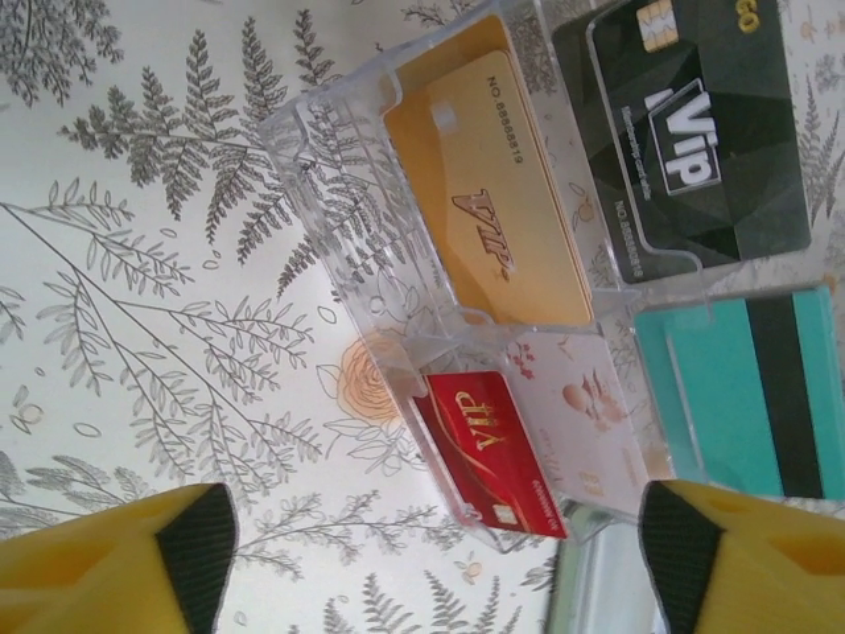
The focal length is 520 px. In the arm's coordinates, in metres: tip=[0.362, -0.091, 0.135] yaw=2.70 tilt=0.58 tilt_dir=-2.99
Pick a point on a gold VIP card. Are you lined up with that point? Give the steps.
Gold VIP card: pixel (497, 210)
Where the gripper would land: (286, 371)
Error right in the picture ≈ 0.060 m
Error up in the picture ≈ 0.057 m
Picture right, in the arm's axes = (cos(yaw), sin(yaw)) = (cos(2.70), sin(2.70)) = (-0.904, 0.427)
Picture up, in the arm's axes = (-sin(yaw), cos(yaw)) = (-0.427, -0.904)
Move = error right · picture right + error up · picture up = 0.060 · (-0.904, 0.427) + 0.057 · (-0.427, -0.904) = (-0.079, -0.026) m
New position = tip + move = (0.362, -0.091) + (-0.079, -0.026) = (0.283, -0.117) m
Length of the move = √((-0.079)² + (-0.026)²) = 0.083 m
Lined up (within 0.02 m)? 0.083 ≥ 0.02, so no
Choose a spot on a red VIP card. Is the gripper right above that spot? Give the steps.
Red VIP card: pixel (497, 449)
Where the gripper would land: (286, 371)
Error right in the picture ≈ 0.073 m
Error up in the picture ≈ -0.035 m
Picture right, in the arm's axes = (cos(yaw), sin(yaw)) = (cos(2.70), sin(2.70)) = (-0.904, 0.427)
Picture up, in the arm's axes = (-sin(yaw), cos(yaw)) = (-0.427, -0.904)
Move = error right · picture right + error up · picture up = 0.073 · (-0.904, 0.427) + (-0.035) · (-0.427, -0.904) = (-0.051, 0.063) m
New position = tip + move = (0.362, -0.091) + (-0.051, 0.063) = (0.311, -0.028) m
Length of the move = √((-0.051)² + 0.063²) = 0.081 m
Lined up (within 0.02 m)? 0.081 ≥ 0.02, so no
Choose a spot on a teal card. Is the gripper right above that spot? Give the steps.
Teal card: pixel (751, 390)
Where the gripper would land: (286, 371)
Error right in the picture ≈ 0.135 m
Error up in the picture ≈ -0.005 m
Picture right, in the arm's axes = (cos(yaw), sin(yaw)) = (cos(2.70), sin(2.70)) = (-0.904, 0.427)
Picture up, in the arm's axes = (-sin(yaw), cos(yaw)) = (-0.427, -0.904)
Move = error right · picture right + error up · picture up = 0.135 · (-0.904, 0.427) + (-0.005) · (-0.427, -0.904) = (-0.120, 0.062) m
New position = tip + move = (0.362, -0.091) + (-0.120, 0.062) = (0.242, -0.029) m
Length of the move = √((-0.120)² + 0.062²) = 0.135 m
Lined up (within 0.02 m)? 0.135 ≥ 0.02, so no
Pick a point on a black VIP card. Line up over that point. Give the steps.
Black VIP card: pixel (693, 126)
Where the gripper would land: (286, 371)
Error right in the picture ≈ 0.103 m
Error up in the picture ≈ 0.080 m
Picture right, in the arm's axes = (cos(yaw), sin(yaw)) = (cos(2.70), sin(2.70)) = (-0.904, 0.427)
Picture up, in the arm's axes = (-sin(yaw), cos(yaw)) = (-0.427, -0.904)
Move = error right · picture right + error up · picture up = 0.103 · (-0.904, 0.427) + 0.080 · (-0.427, -0.904) = (-0.127, -0.028) m
New position = tip + move = (0.362, -0.091) + (-0.127, -0.028) = (0.235, -0.119) m
Length of the move = √((-0.127)² + (-0.028)²) = 0.130 m
Lined up to begin with (within 0.02 m)? 0.130 ≥ 0.02, so no
